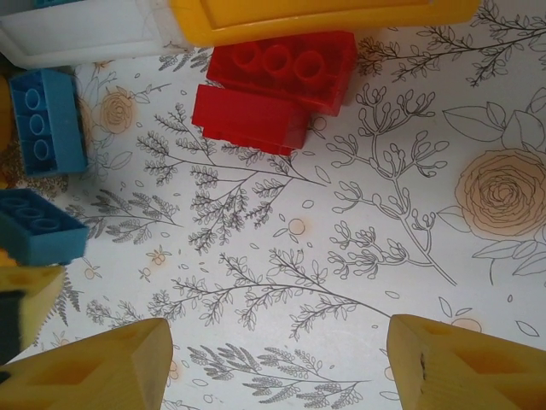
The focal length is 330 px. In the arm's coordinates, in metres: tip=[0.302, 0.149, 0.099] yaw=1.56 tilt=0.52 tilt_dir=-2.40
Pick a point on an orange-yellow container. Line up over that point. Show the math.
Orange-yellow container: at (324, 14)
Spot straight below the gripper: (338, 262)
Gap right in the image ≈ 0.003 m
Gap up in the image ≈ 0.108 m
Image right, in the arm's axes = (cos(yaw), sin(yaw)) = (cos(1.56), sin(1.56)) = (0.011, 1.000)
Image up, in the arm's axes = (-sin(yaw), cos(yaw)) = (-1.000, 0.011)
Move = gap right × image right + gap up × image up = 0.003 × (0.011, 1.000) + 0.108 × (-1.000, 0.011) = (-0.108, 0.004) m
New position = tip + move = (0.302, 0.149) + (-0.108, 0.004) = (0.194, 0.153) m
Length of the move = √((-0.108)² + 0.004²) = 0.108 m
Lined up to begin with (within 0.02 m)? 0.108 ≥ 0.02, so no
